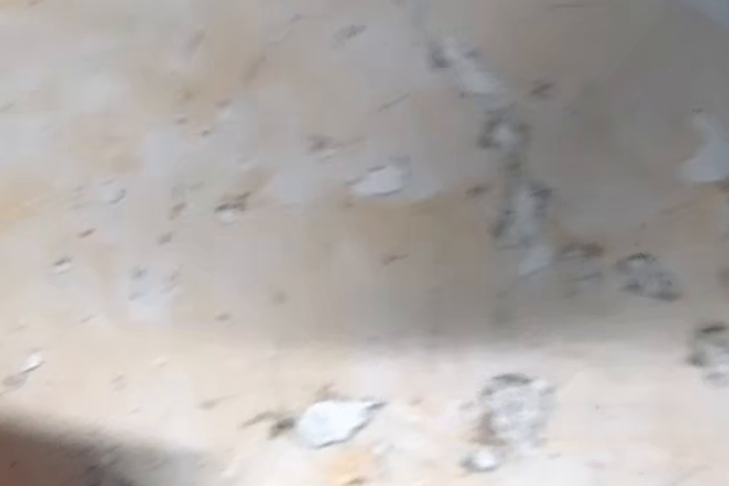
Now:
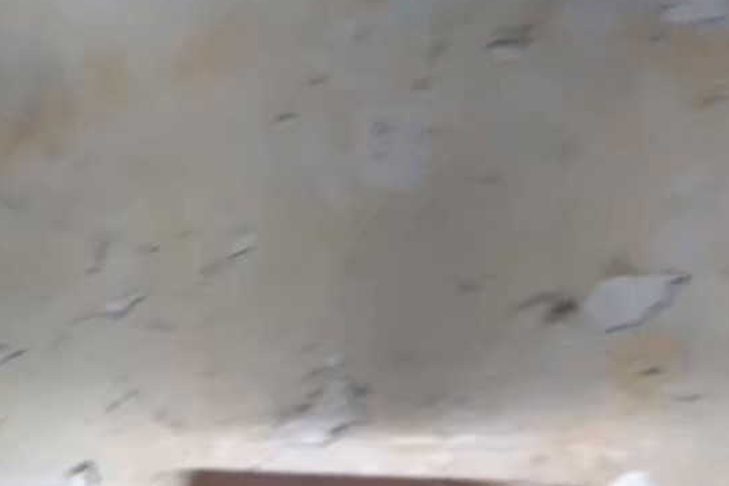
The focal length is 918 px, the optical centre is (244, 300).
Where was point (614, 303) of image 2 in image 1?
[323, 423]
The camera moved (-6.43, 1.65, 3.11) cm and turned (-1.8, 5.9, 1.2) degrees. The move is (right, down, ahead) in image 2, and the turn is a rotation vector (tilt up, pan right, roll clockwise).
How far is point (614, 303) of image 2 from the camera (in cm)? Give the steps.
Match in image 1: (323, 423)
Lens distortion: small, but non-square pixels can throw off triangulation
Depth ≈ 15.4 cm
